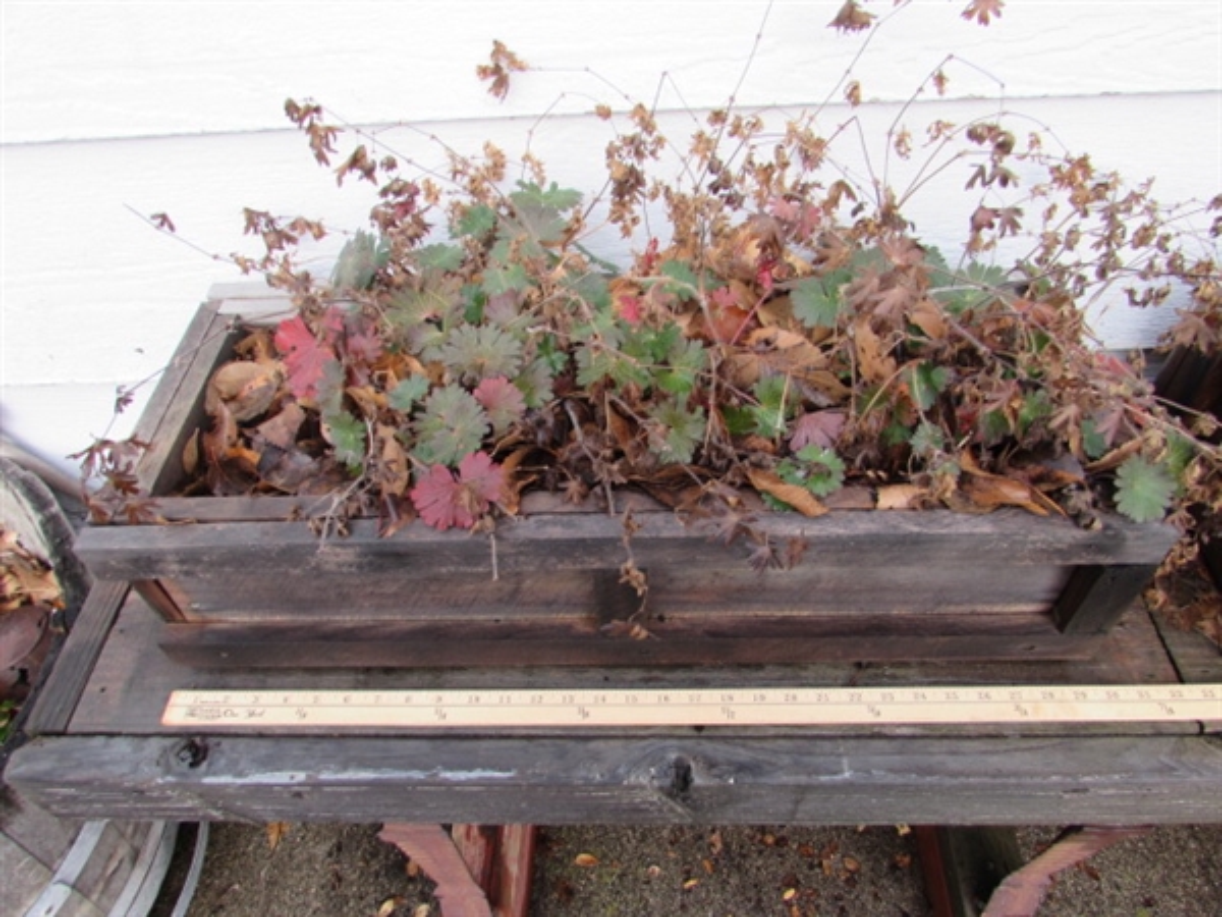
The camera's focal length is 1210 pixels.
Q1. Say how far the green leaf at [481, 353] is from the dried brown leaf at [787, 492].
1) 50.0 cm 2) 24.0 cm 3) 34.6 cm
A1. 2)

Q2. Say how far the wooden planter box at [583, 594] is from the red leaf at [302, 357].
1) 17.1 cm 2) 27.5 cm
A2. 2)

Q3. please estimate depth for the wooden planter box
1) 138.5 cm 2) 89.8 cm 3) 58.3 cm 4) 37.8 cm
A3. 2)

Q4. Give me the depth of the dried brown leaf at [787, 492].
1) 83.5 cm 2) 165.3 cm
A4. 1)

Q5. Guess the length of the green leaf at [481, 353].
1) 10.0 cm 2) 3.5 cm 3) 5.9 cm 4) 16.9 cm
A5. 3)

